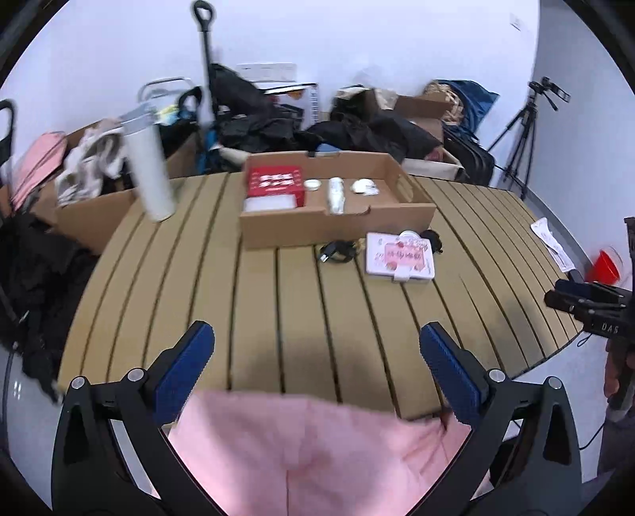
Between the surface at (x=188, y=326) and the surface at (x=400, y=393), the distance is 0.264 m.
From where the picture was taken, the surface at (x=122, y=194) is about 0.457 m away.
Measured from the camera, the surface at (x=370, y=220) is 0.359 m away.
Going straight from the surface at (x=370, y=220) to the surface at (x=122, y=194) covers 0.581 m.
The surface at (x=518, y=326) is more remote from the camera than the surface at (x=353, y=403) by 0.064 m.
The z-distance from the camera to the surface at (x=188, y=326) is 0.268 m.
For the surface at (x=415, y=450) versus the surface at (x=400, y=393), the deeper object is the surface at (x=400, y=393).
